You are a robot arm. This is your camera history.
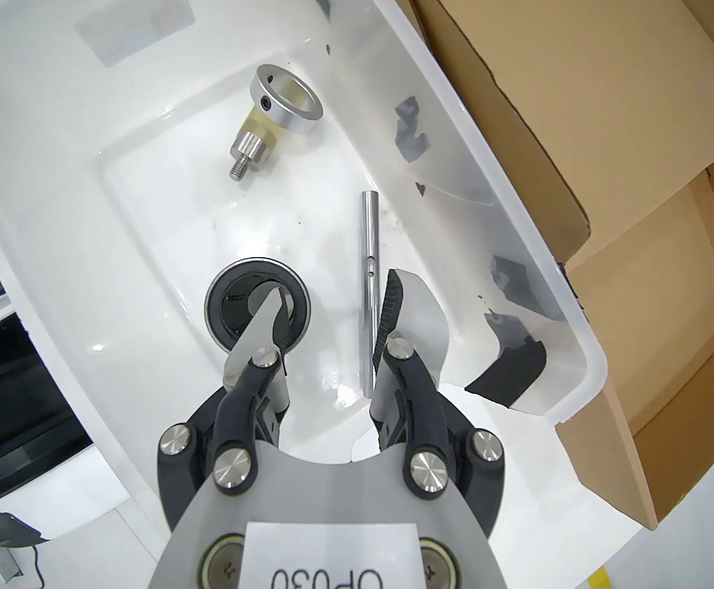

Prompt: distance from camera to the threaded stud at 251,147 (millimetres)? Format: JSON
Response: {"value_mm": 173}

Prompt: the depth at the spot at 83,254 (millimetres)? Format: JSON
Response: {"value_mm": 187}

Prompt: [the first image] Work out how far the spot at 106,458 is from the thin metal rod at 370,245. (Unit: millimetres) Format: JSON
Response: {"value_mm": 247}

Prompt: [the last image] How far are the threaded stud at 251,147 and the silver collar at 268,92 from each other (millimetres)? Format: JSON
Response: {"value_mm": 35}

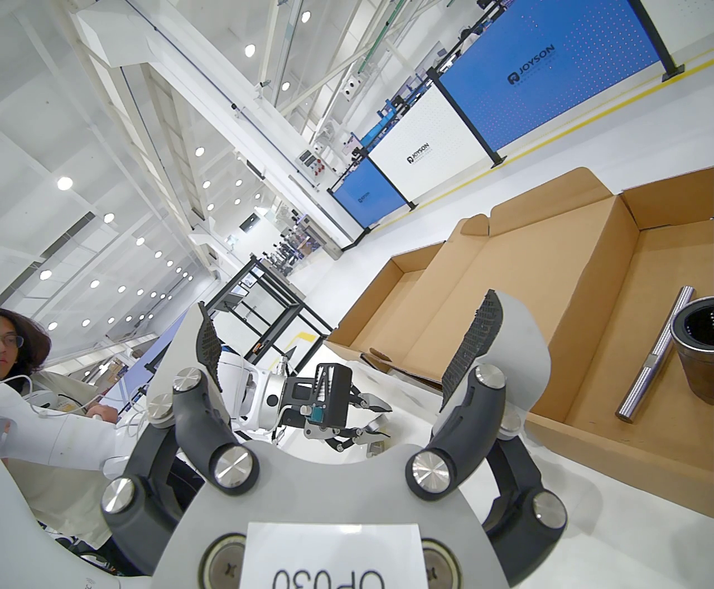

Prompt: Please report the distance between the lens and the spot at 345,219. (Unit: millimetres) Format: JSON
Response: {"value_mm": 4615}

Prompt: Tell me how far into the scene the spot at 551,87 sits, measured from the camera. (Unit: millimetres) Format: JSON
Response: {"value_mm": 2042}

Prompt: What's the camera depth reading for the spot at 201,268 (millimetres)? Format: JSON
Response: {"value_mm": 5784}

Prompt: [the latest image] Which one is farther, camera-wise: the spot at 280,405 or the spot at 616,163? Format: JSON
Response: {"value": "spot at 616,163"}

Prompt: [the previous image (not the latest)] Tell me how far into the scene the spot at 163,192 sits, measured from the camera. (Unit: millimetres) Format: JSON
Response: {"value_mm": 191}

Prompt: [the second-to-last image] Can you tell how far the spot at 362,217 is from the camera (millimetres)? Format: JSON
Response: {"value_mm": 205}

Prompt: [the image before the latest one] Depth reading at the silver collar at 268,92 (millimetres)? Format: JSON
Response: {"value_mm": 154}

